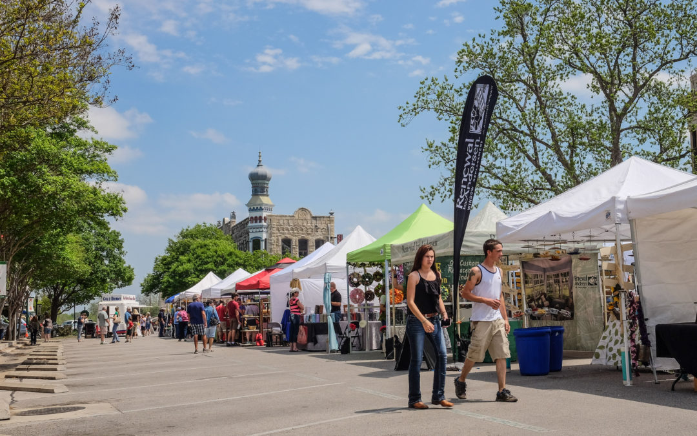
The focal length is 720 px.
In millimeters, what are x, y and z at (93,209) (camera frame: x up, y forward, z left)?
(306, 26156, 9316)

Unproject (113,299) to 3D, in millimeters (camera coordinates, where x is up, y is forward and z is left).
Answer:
(-6173, 54406, 17859)

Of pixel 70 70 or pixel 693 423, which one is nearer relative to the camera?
pixel 693 423

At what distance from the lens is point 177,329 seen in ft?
122

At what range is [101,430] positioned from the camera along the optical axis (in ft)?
25.1

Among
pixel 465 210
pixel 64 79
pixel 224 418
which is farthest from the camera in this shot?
pixel 64 79

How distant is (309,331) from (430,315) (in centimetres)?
1324

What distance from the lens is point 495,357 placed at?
331 inches

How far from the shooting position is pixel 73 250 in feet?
162

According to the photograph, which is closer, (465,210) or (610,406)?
(610,406)

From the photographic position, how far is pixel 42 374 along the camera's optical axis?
15219 mm

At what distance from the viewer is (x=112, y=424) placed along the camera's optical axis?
8.02m

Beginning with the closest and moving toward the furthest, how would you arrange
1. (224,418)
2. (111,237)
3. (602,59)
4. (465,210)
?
1. (224,418)
2. (465,210)
3. (602,59)
4. (111,237)

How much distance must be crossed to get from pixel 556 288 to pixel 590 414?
7206 mm

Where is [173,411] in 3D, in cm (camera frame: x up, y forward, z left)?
(-240, 890, 217)

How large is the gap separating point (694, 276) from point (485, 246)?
422 cm

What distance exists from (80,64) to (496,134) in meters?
20.5

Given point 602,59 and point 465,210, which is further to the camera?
point 602,59

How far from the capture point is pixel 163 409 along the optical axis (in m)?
9.13

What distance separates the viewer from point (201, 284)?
44094mm

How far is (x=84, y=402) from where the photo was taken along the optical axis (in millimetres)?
10250

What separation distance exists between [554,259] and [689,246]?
360 centimetres

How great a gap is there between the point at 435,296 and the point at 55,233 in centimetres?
2999
